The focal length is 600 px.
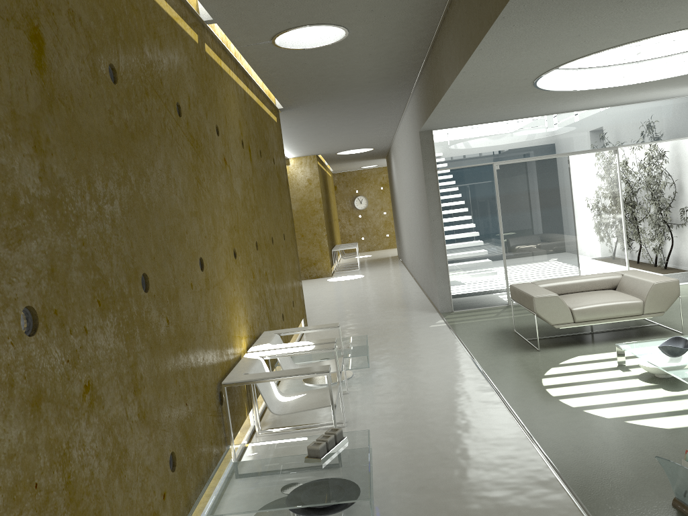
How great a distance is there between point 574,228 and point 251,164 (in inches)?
199

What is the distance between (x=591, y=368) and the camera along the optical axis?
535cm

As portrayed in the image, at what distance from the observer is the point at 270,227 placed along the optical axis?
683cm

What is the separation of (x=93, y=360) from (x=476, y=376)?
158 inches

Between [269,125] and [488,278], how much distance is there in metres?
3.87

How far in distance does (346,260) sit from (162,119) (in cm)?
1769

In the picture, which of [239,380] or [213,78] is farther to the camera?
[213,78]

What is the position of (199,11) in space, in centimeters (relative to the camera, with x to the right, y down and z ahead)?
(-113, -194, 469)

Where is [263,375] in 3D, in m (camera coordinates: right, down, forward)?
(-0.53, 0.78, 3.95)

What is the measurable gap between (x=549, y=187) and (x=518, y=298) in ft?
8.72

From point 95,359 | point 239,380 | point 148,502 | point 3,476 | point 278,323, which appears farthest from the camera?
point 278,323

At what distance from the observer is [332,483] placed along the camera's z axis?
10.0ft

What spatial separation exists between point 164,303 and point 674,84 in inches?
272

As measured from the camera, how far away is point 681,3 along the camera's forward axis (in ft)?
12.3

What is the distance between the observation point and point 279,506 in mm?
2881

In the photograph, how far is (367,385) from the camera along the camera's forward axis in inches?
225

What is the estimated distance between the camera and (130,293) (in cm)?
269

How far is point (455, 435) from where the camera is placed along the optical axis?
13.9ft

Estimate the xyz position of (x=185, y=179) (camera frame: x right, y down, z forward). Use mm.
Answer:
(-1000, -499, 3766)

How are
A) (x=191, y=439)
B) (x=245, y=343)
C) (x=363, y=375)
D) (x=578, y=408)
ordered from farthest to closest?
(x=363, y=375) > (x=245, y=343) > (x=578, y=408) > (x=191, y=439)

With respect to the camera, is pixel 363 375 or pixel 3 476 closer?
pixel 3 476

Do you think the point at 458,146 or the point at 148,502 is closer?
the point at 148,502

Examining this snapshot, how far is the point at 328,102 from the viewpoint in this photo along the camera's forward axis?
876 cm
